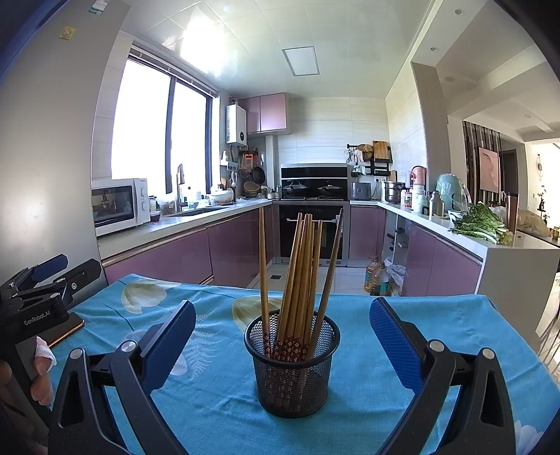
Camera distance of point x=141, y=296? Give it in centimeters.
41.7 cm, roughly.

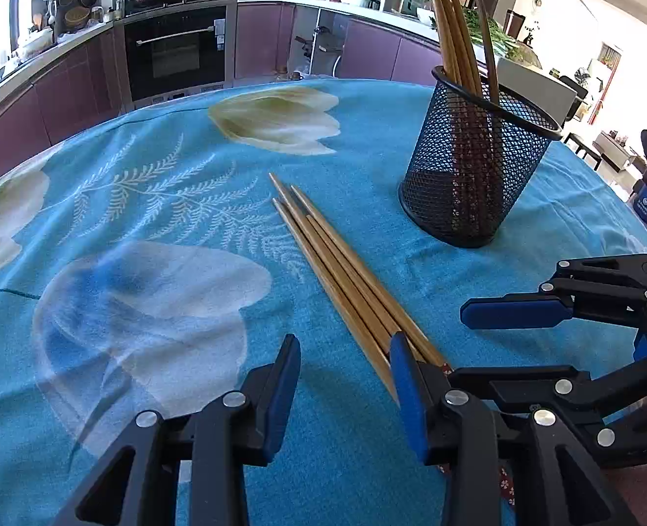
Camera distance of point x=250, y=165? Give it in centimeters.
21.6 cm, roughly.

